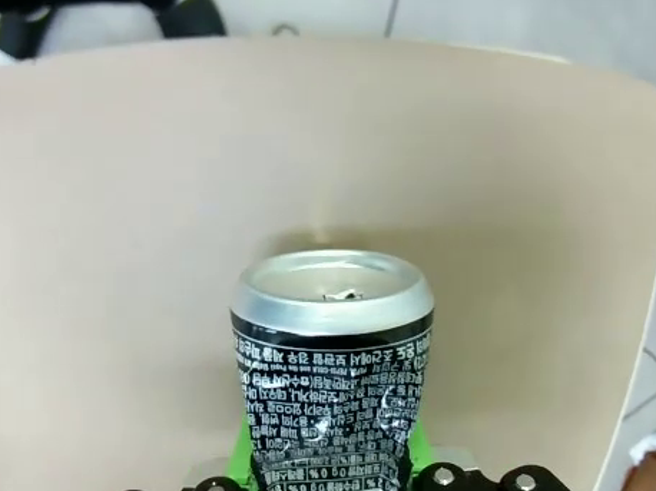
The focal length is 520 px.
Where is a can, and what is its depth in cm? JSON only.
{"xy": [331, 324], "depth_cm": 11.0}
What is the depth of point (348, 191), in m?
0.148
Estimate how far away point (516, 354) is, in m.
0.166
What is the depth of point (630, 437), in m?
1.191
